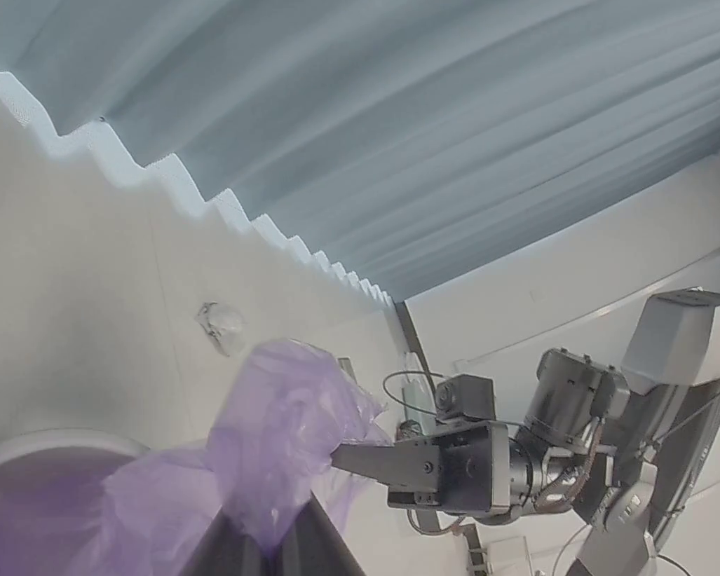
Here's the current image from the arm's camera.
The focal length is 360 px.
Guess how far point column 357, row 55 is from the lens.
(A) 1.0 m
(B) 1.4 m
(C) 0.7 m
(C)
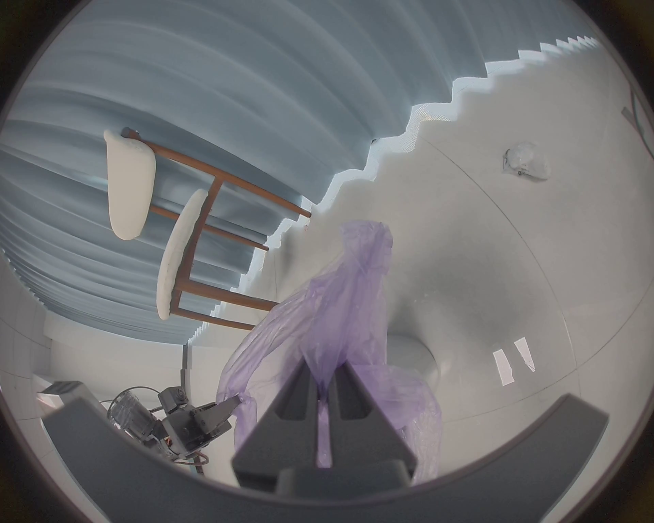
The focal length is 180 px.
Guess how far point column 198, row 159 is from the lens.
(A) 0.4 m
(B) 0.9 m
(A)
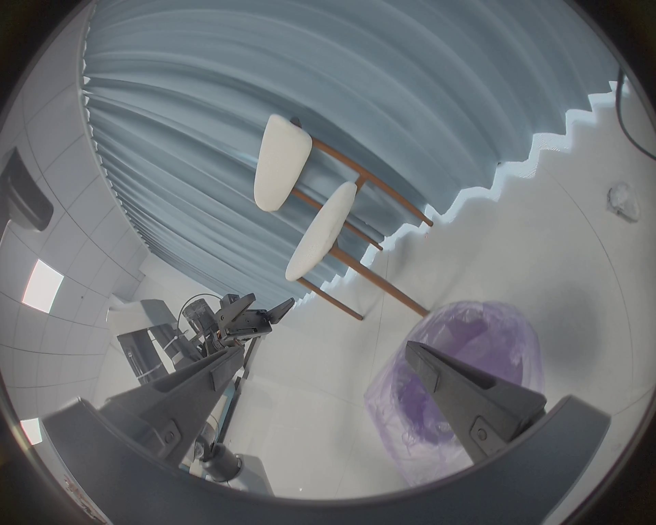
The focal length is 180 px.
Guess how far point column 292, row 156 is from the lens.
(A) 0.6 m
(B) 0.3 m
(A)
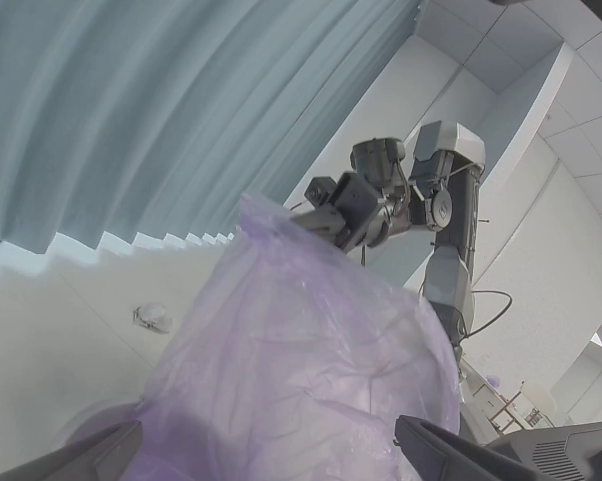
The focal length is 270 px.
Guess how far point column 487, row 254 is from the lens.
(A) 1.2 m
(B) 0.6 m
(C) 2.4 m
(C)
